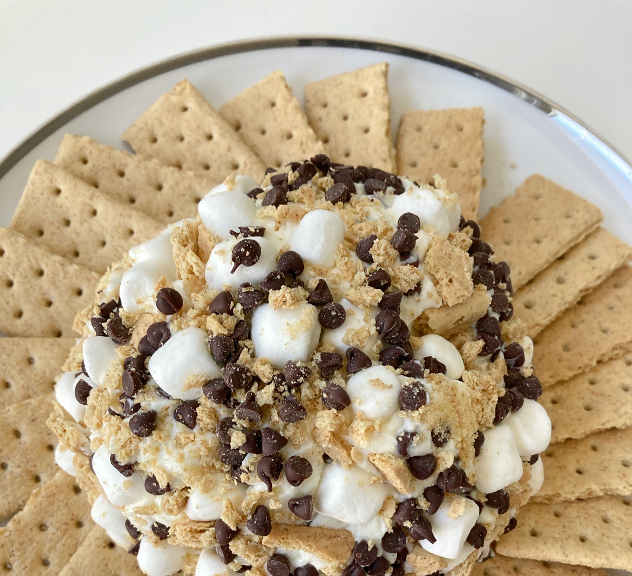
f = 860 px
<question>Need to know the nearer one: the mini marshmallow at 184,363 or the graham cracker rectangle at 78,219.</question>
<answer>mini marshmallow</answer>
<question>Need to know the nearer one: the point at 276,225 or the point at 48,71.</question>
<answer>point at 276,225</answer>
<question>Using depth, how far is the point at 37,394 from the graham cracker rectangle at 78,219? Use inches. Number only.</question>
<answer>2.2</answer>
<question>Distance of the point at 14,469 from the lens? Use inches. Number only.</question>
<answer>9.8</answer>
